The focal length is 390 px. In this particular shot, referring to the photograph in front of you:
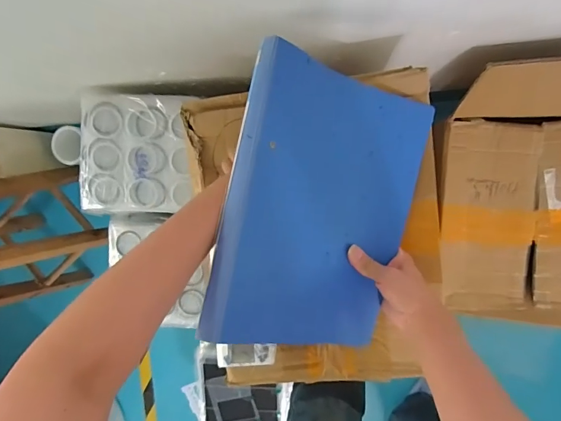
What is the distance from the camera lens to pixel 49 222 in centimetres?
123.0

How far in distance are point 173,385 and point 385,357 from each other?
0.917 meters

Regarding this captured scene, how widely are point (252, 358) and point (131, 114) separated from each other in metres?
0.424

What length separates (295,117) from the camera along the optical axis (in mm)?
424

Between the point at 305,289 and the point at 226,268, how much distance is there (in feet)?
0.383

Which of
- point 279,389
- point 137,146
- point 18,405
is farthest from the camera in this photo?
point 279,389

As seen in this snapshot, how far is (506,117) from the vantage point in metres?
0.732

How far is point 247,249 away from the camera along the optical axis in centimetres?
40.4

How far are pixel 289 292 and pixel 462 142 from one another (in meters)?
0.505

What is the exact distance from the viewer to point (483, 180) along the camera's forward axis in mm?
771

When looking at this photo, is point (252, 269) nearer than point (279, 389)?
Yes

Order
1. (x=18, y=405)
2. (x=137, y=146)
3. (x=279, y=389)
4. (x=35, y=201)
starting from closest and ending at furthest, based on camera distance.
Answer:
1. (x=18, y=405)
2. (x=137, y=146)
3. (x=279, y=389)
4. (x=35, y=201)

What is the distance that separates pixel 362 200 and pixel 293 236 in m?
0.103

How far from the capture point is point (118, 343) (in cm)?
31.0

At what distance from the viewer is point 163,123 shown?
2.110 ft

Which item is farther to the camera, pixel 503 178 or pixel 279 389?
pixel 279 389

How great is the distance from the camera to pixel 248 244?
0.404 m

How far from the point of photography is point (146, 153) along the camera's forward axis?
647 millimetres

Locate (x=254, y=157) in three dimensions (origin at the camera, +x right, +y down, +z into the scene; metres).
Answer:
(-0.027, -0.053, 0.395)

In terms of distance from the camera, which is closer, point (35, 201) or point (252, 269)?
point (252, 269)

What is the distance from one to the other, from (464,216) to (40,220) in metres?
1.187

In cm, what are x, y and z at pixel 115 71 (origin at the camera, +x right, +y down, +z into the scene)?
(-36.5, -30.9, 87.0)

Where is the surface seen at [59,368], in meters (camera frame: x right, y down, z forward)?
(-0.160, 0.114, 0.284)
